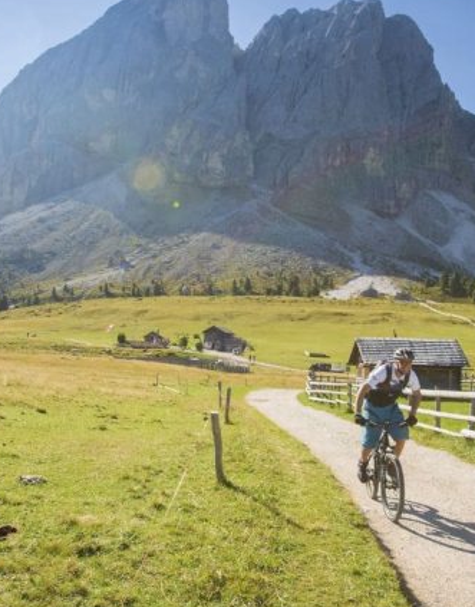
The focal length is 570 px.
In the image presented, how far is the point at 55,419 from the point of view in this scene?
73.5ft

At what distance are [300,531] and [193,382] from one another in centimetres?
4596

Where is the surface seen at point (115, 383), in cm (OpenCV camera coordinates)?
(-891, 595, 4274)

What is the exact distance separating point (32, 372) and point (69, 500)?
34.6 meters

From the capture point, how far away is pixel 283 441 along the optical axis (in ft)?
68.1

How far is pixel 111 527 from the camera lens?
32.3ft

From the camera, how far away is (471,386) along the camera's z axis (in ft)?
178

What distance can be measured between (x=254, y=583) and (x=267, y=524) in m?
2.71

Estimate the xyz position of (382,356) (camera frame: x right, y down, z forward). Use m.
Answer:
(12.43, 4.60, 48.27)

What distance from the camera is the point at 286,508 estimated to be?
1160 cm

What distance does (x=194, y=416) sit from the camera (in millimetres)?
27600

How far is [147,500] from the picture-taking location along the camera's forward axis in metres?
11.7

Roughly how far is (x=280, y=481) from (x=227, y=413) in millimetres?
11633

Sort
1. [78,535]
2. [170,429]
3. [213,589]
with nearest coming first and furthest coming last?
[213,589] < [78,535] < [170,429]

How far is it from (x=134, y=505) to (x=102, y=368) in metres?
54.3

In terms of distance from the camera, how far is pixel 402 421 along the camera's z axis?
12209mm

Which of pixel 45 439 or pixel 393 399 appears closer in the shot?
pixel 393 399

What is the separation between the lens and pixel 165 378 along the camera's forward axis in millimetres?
58072

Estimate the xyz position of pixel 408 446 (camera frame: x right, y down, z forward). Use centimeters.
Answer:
(585, 494, 1927)

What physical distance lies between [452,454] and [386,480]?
710cm

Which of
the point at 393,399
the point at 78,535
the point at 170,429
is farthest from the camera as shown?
the point at 170,429

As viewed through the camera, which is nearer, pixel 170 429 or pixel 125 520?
pixel 125 520
